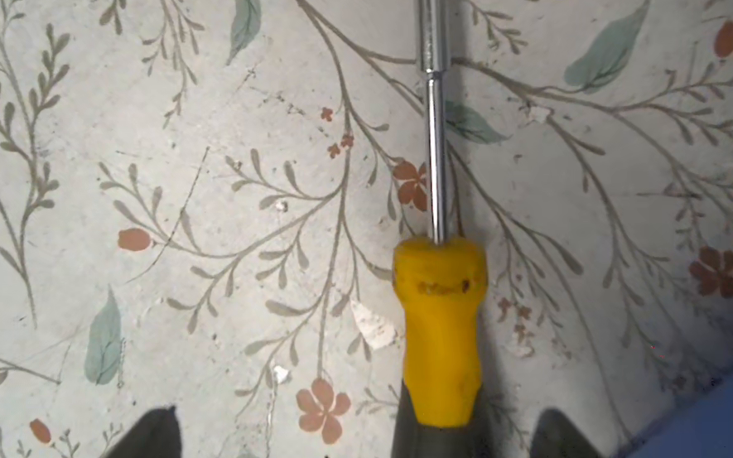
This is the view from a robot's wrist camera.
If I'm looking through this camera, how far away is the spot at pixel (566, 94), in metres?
The camera is 0.159 metres from the spot at pixel (566, 94).

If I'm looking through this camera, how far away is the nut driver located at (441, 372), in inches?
6.1 inches.

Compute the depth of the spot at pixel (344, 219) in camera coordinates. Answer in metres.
0.172 metres from the camera.

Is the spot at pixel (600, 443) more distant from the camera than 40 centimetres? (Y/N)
N.

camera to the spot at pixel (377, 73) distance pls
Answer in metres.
Close to 0.161 metres.

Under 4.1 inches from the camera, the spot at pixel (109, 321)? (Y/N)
N.

